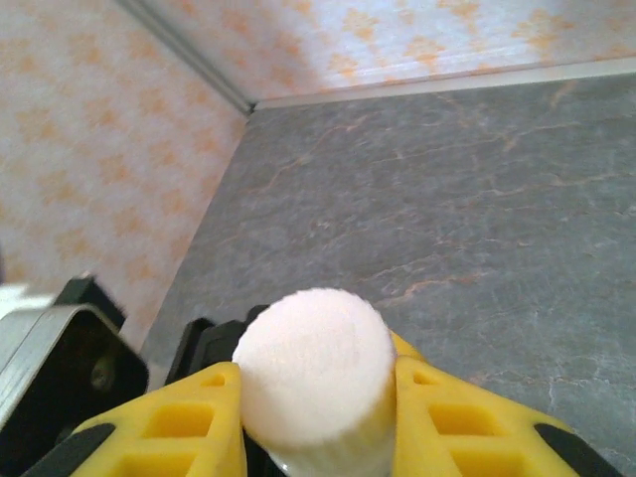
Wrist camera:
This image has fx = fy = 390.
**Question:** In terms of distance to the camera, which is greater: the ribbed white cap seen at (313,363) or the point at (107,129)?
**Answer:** the point at (107,129)

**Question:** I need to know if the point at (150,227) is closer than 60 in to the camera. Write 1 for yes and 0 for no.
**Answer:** 1

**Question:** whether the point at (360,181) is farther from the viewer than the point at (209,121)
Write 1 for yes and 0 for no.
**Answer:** 0

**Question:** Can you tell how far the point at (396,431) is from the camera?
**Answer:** roughly 3.4 in

